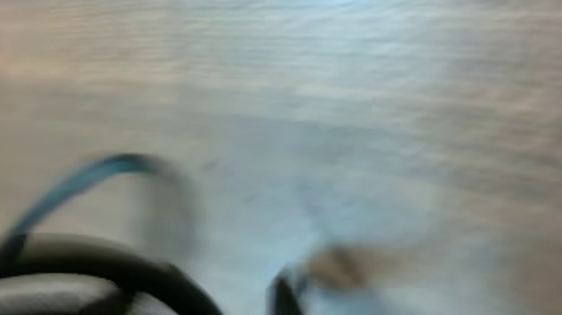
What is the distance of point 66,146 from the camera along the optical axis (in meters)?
0.323

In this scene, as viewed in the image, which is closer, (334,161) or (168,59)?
(334,161)

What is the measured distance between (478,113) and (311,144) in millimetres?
65

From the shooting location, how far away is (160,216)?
0.282m

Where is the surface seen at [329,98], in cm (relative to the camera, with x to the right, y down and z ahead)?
(1.7, -2.2, 19.8)

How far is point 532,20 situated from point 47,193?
1.011ft

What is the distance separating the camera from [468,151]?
6.75 inches

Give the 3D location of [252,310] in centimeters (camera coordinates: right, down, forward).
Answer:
(-1.4, 7.2, 25.7)

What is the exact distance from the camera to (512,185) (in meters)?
0.166

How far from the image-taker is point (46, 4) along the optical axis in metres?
0.296

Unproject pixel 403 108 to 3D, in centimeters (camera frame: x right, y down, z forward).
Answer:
(4.0, -1.6, 18.1)

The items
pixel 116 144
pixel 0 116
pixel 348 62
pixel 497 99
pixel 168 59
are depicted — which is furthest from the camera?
pixel 0 116

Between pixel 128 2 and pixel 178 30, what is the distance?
3.6 cm

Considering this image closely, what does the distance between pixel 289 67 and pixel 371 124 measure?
39mm

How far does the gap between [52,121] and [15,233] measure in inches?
5.16

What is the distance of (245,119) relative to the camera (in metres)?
0.226

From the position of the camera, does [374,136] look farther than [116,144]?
No

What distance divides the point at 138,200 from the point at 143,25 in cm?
9.5

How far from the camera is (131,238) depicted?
0.305 m

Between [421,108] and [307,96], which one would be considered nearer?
[421,108]

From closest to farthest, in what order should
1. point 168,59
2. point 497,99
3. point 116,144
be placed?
point 497,99
point 168,59
point 116,144

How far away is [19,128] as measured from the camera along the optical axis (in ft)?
1.163

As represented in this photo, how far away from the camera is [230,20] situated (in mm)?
216
